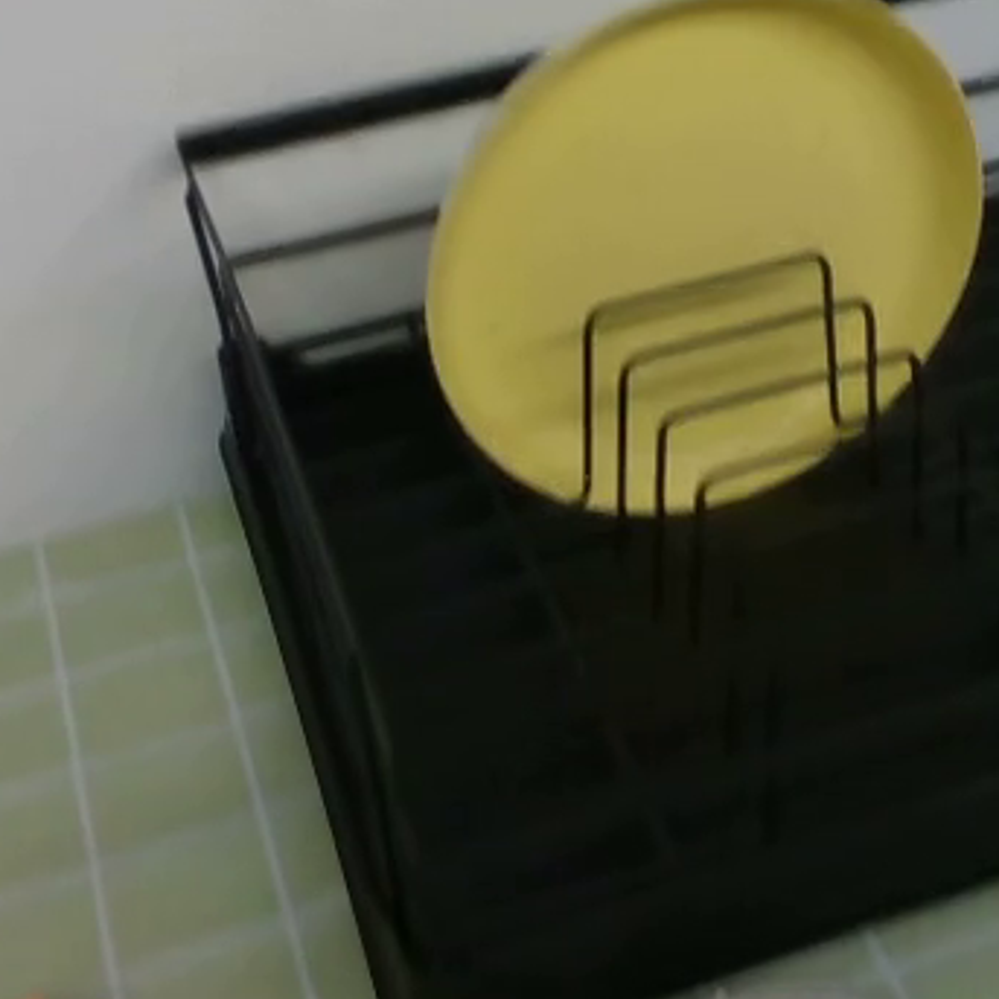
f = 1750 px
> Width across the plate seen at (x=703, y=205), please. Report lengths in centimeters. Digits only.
20.0
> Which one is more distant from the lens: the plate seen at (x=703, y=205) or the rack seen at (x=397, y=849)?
plate
